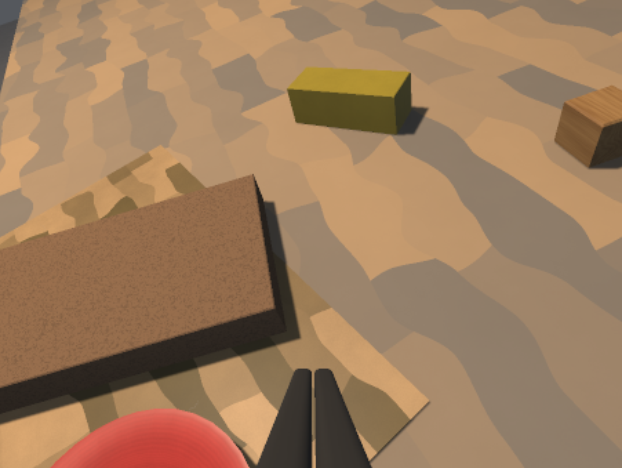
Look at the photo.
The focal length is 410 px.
**Question:** How far off is the box at (116, 300) from whoever took this picture?
**Answer:** around 27.8cm

**Question:** How far off is the cube at (603, 126) from whoever took this picture?
**Answer:** around 28.4cm

**Question:** How far off is pixel (538, 445) from whoever took this picture?
**Answer:** around 20.3cm

